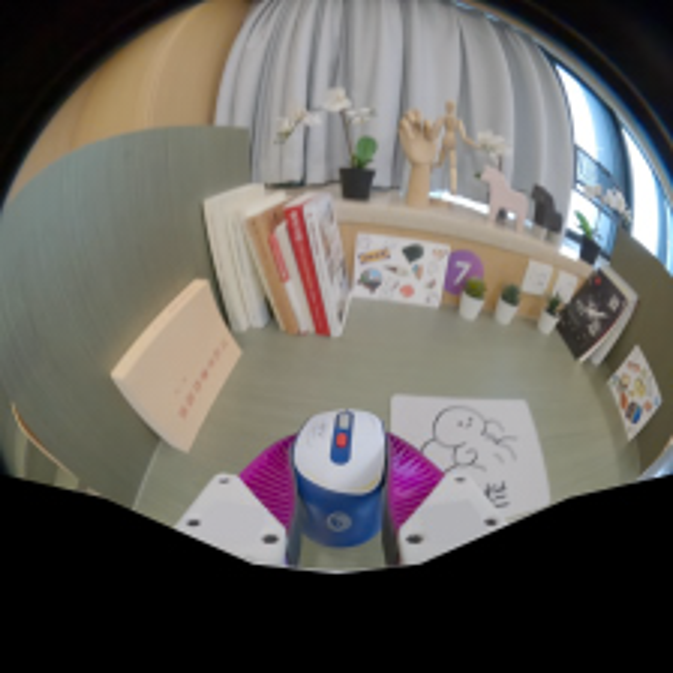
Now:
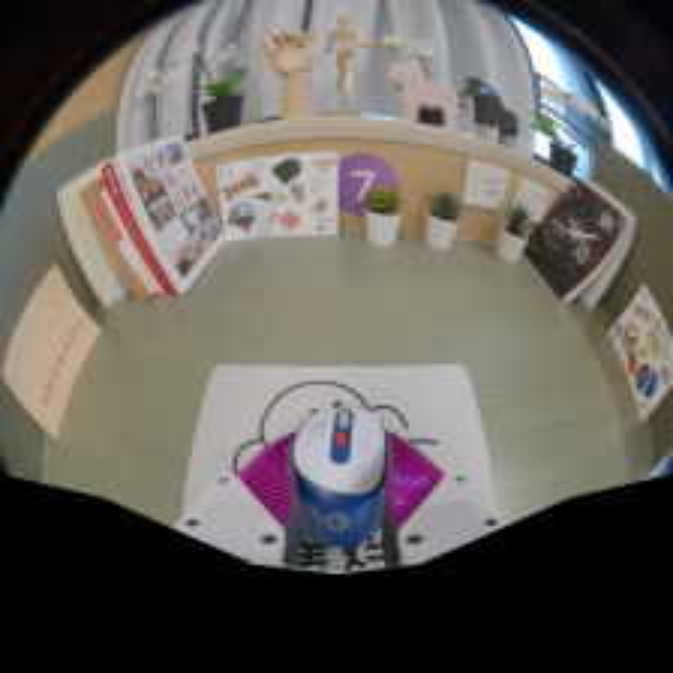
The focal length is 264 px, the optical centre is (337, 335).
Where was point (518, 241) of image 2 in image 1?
[552, 319]
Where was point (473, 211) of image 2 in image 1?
[526, 297]
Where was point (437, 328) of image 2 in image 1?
[509, 379]
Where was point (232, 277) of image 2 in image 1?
[375, 330]
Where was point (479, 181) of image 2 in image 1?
[533, 275]
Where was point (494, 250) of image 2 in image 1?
[535, 325]
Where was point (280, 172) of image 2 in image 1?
[408, 253]
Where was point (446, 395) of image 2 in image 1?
[518, 415]
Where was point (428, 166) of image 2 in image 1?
[503, 263]
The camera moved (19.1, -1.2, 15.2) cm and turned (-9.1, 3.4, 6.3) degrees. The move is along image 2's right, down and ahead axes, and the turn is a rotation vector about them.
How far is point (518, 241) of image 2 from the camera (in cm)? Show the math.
In image 1: (552, 319)
Lens distortion: too large to triangulate
Depth ~ 36.2 cm
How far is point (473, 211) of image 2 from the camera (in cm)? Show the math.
In image 1: (526, 297)
Lens distortion: too large to triangulate
Depth ~ 40.3 cm
